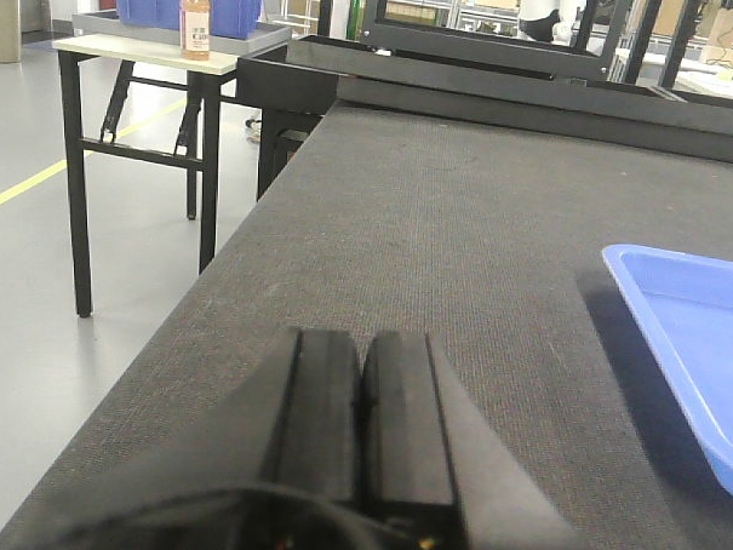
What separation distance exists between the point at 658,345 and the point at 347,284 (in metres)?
0.207

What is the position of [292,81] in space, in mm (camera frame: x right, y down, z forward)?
(-159, -417, 1268)

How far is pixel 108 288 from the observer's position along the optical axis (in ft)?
5.777

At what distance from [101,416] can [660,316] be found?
380 mm

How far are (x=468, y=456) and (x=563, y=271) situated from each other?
45.6cm

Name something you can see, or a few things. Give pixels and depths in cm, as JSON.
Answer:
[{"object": "broad dark housing", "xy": [491, 508], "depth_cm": 7.1}]

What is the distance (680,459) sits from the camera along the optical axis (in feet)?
1.040

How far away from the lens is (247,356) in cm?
35.0

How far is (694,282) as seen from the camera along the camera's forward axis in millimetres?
479

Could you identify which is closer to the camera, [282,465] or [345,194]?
[282,465]

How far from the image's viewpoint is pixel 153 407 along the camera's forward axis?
0.302 meters

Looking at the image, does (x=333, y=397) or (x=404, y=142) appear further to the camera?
(x=404, y=142)

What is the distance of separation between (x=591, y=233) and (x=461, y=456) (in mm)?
558

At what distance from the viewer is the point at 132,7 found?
136.3cm

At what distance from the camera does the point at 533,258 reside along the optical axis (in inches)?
20.72

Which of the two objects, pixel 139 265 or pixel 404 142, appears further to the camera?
pixel 139 265

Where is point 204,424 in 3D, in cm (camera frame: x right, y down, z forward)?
(-2.2, 2.0, 8.1)

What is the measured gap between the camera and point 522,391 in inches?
14.07
